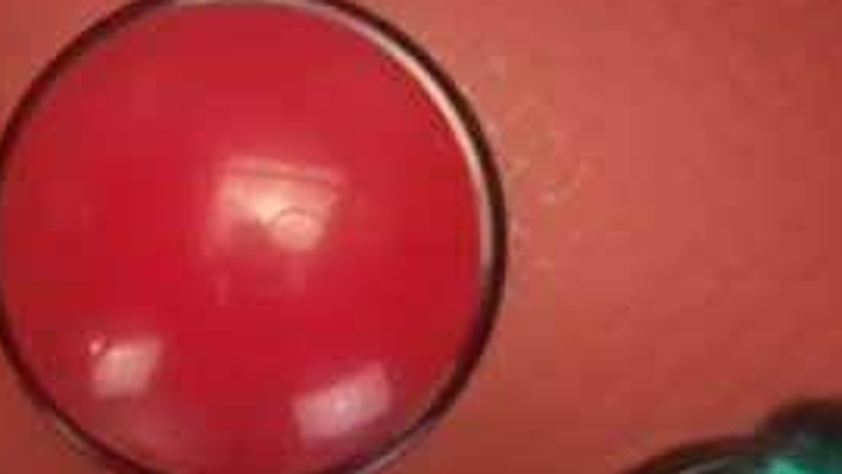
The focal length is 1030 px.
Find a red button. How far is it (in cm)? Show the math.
Pixel: (244, 235)
Edges: (72, 50), (411, 432)
Apparent size = √((411 - 72)² + (432 - 50)²) = 511 px
Physical size ≈ 7.6 cm
Depth = focal length · physical size / apparent size = 1030 · 7.6 / 511 = 15.3 cm
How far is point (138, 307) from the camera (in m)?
0.15
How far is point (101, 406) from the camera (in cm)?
14.9
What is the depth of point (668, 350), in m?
0.19
